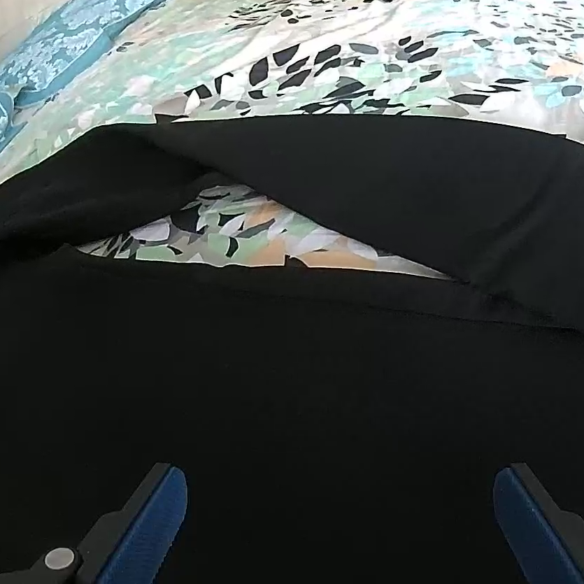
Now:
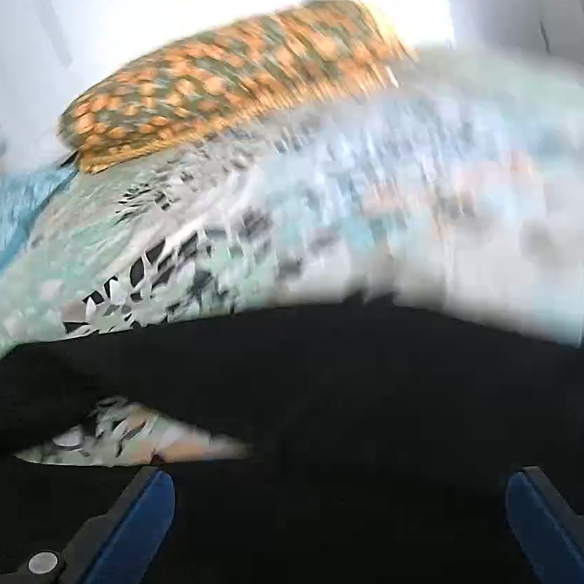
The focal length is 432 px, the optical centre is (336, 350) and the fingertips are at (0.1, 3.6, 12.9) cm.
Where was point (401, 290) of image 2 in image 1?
out of view
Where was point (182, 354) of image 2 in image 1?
[351, 146]
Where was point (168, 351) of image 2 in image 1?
[328, 140]
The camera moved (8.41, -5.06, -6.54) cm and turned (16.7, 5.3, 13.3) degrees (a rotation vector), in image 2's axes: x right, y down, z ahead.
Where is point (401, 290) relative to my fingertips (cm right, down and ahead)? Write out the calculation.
Same point in image 1: out of view, so can't triangulate
Depth ≈ 35.4 cm
Right of the camera = (x - centre x) × depth / focal length = (401 - 336) × 35.4 / 432 = 5.3 cm
Down from the camera = (y - centre y) × depth / focal length = (290 - 350) × 35.4 / 432 = -4.9 cm
From the fingertips = (right, down, depth) - fingertips = (5.3, -4.9, 35.4) - (0.1, 3.6, 12.9) = (5.2, -8.5, 22.5) cm
Would the fingertips close on that exact spot? no
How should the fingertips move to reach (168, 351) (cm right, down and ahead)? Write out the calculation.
Same point in image 1: (328, 140)
Lens distortion: significant, but it mostly cancels in the depth
Without the rotation = (328, 140) rotated by (-16.7, -5.3, -13.3) degrees = (260, 289)
Disparity in x = 260 - 168 = 92 px
Pixels from centre = 260 - 336 = -76 px
Depth = (focal length × move right - pixels from centre × move ahead) / disparity = (432 × 8.41 - (-76) × (-6.54)) / 92 = (3633.12 - 497.04) / 92 = 3136.08 / 92 = 34.1 cm
Right of the camera ≈ -14.0 cm
Down from the camera ≈ 0.0 cm
From the fingertips = (right, down, depth) - fingertips = (-14.0, 0.0, 34.1) - (0.1, 3.6, 12.9) = (-14.1, -3.6, 21.2) cm
Would the fingertips close on that exact spot? no
